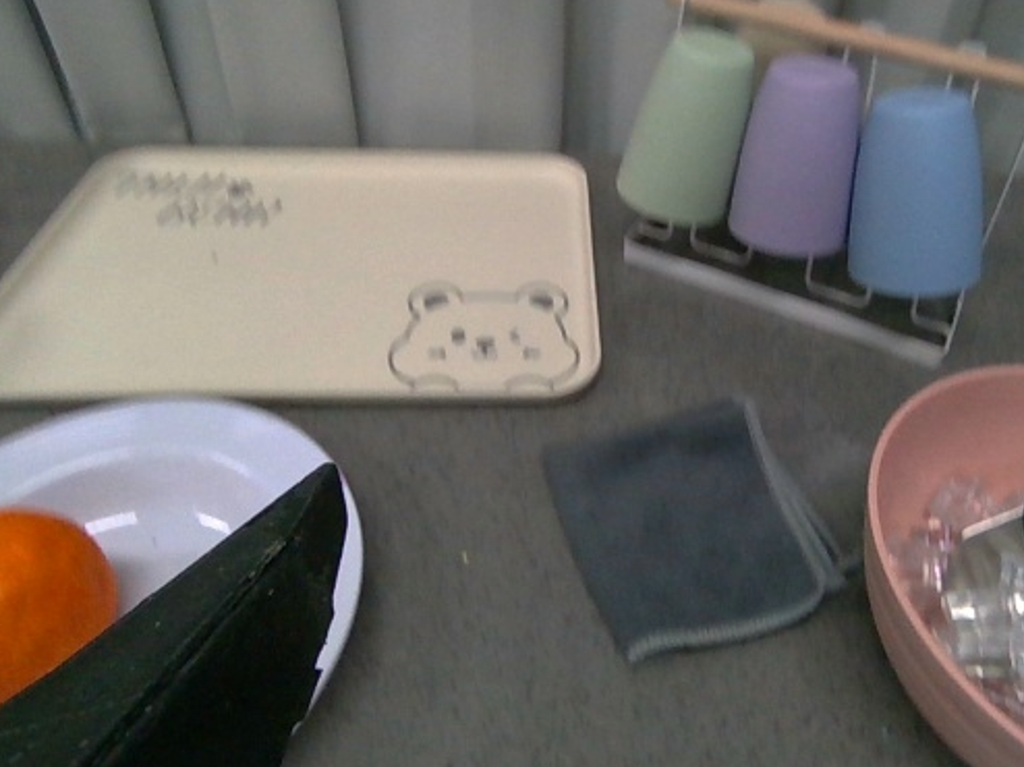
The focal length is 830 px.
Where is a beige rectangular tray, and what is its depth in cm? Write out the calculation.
Pixel: (210, 272)
Edge pixels: (7, 273), (591, 273)
Apparent size = 591 - 7 = 584 px
Actual size ≈ 39.7 cm
Distance = focal length × actual size / apparent size = 830 × 39.7 / 584 = 56.4 cm
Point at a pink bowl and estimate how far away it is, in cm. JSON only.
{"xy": [987, 423], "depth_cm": 40.2}
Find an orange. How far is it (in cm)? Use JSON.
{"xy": [25, 583], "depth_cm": 31.0}
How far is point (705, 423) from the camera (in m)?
0.468
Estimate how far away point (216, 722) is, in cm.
7.3
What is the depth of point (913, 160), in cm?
47.3
